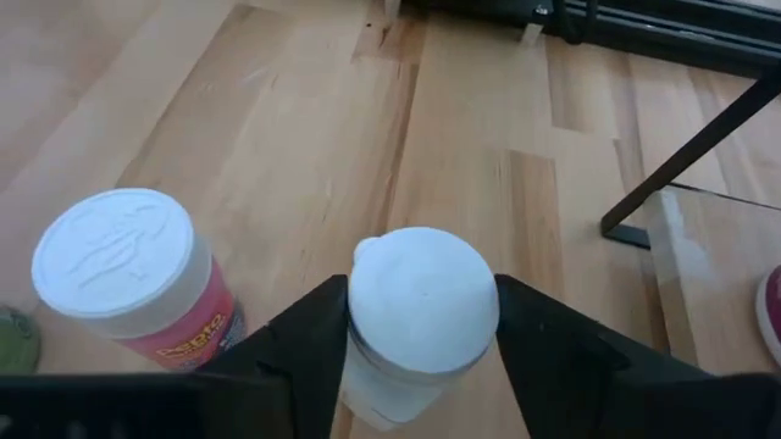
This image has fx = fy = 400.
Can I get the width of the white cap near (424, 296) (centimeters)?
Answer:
3.7 cm or so.
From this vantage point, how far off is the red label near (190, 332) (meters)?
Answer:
It's 0.120 m away.
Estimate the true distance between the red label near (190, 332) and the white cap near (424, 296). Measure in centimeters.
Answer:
About 7.4 cm.
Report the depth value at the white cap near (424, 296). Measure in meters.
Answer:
0.097 m, roughly.
